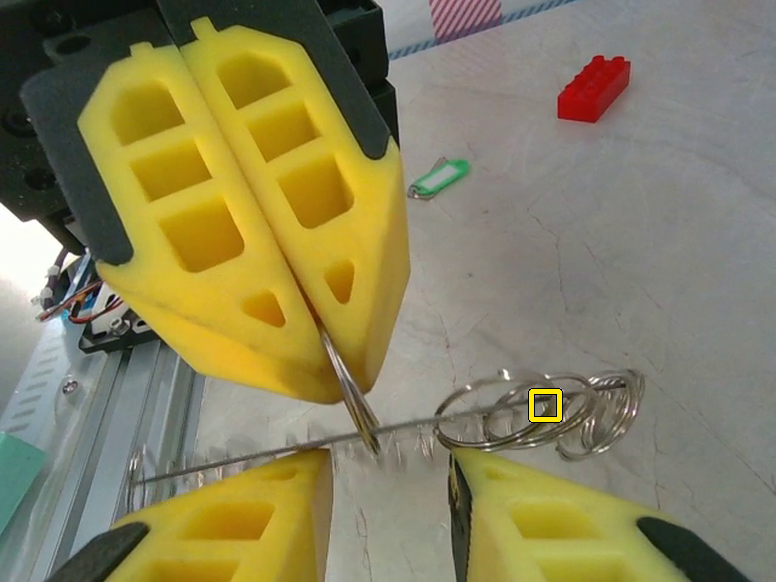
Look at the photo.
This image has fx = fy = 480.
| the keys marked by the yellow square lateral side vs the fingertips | Right |
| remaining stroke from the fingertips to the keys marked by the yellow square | 10.6 centimeters |
